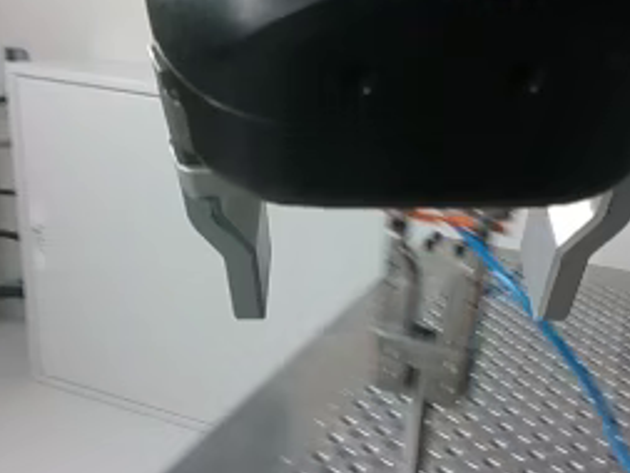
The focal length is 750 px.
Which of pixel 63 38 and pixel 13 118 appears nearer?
pixel 13 118

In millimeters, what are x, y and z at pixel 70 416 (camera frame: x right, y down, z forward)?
(-520, 386, 1626)

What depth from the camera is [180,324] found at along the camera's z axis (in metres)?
1.547

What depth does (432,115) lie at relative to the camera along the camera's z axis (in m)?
0.085

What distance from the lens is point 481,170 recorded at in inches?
3.55

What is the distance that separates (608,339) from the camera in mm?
553

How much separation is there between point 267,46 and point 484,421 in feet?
1.271

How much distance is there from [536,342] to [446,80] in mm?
488

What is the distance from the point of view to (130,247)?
5.063 ft

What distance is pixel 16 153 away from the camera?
1.600 m

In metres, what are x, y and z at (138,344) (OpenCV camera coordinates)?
(-0.373, 0.229, 1.608)

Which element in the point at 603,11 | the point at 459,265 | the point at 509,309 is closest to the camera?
the point at 603,11

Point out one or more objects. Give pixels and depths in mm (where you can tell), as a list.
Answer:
- clip [429, 299]: 241 mm
- blue cable [608, 429]

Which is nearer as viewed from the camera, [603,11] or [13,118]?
[603,11]

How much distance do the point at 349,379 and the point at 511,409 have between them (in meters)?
0.100

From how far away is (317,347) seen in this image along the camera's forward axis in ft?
1.677

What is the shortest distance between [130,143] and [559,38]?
4.760 ft

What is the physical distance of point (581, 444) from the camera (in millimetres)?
414
